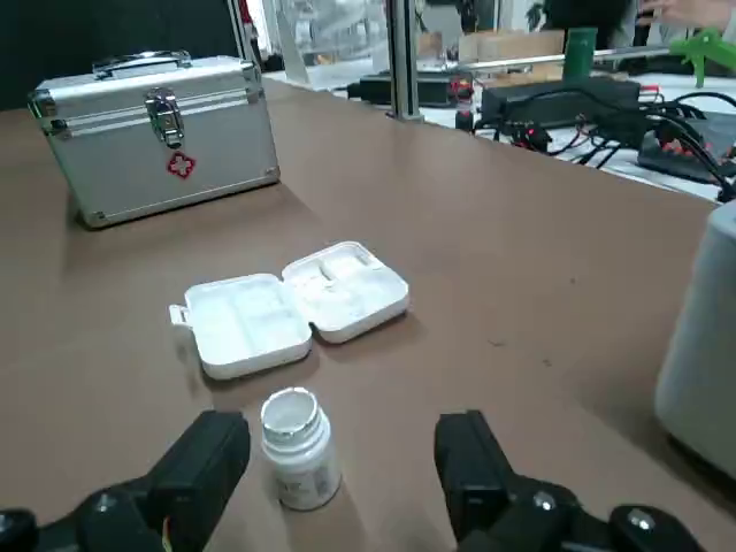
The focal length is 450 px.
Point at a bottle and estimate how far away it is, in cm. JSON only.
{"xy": [297, 443], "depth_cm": 19.5}
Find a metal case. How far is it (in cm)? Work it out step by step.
Pixel: (159, 131)
Edges: (56, 156), (264, 103)
Span in the image = √((264 - 56)² + (156 - 103)²) = 215 px
Actual span ≈ 24.1 cm
Depth = focal length · actual span / span in the image = 450 · 24.1 / 215 = 50.4 cm
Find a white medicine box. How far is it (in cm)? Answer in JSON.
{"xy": [246, 322], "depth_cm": 32.9}
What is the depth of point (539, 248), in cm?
40.9
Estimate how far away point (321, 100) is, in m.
1.138
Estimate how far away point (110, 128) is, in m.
0.494
